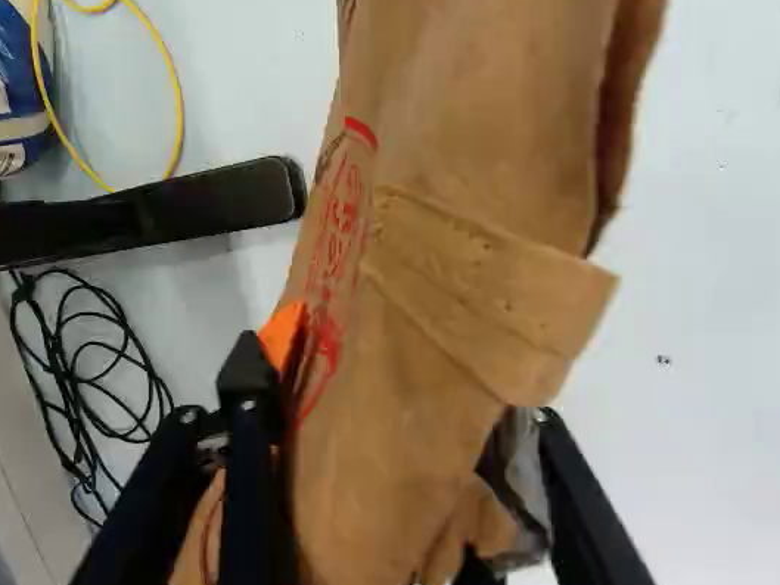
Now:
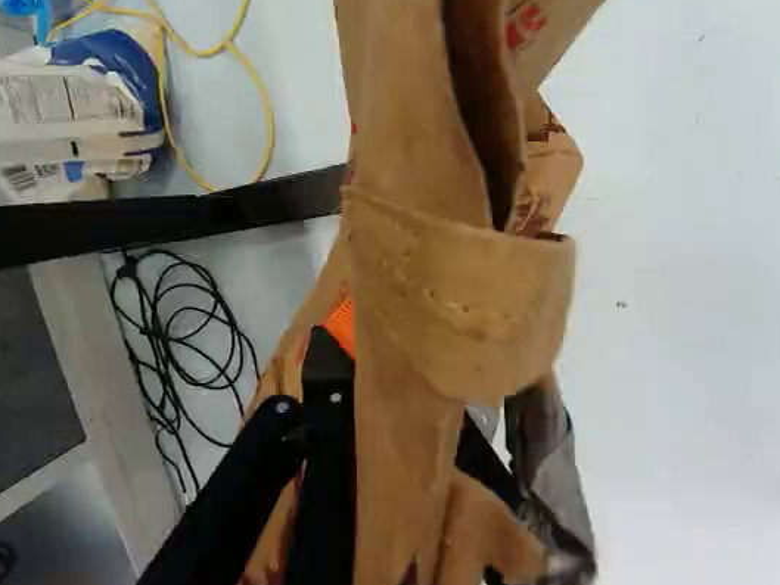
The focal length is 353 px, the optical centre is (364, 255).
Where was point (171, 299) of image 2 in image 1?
[75, 331]
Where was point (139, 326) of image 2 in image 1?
[42, 362]
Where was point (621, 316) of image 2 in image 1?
[662, 371]
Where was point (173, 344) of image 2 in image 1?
[81, 385]
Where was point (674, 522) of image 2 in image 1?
out of view
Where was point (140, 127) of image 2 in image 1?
[3, 108]
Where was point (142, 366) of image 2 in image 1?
[50, 409]
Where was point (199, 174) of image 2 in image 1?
[95, 170]
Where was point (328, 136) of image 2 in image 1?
[253, 117]
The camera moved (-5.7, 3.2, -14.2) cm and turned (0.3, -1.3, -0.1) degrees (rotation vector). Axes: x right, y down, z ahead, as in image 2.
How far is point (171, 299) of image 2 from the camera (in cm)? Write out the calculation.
In image 1: (75, 331)
Lens distortion: small
Corrected for the turn = (75, 331) rotated by (-0.3, 1.3, 0.1) degrees = (88, 331)
Parallax in x = 88 - 171 = -83 px
Pixels from centre = 88 - 364 = -276 px
Depth = (focal length * move right - pixels from centre * move ahead) / parallax = (353 * (-5.7) - (-276) * (-14.2)) / (-83) = (-2012.1 - 3919.2) / (-83) = -5931.3 / (-83) = 71.5 cm
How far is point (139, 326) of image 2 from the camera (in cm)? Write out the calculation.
In image 1: (42, 362)
Lens distortion: small
Corrected for the turn = (42, 362) rotated by (-0.3, 1.3, 0.1) degrees = (56, 361)
Parallax in x = 56 - 139 = -83 px
Pixels from centre = 56 - 364 = -308 px
Depth = (focal length * move right - pixels from centre * move ahead) / parallax = (353 * (-5.7) - (-308) * (-14.2)) / (-83) = (-2012.1 - 4373.6) / (-83) = -6385.7 / (-83) = 76.9 cm
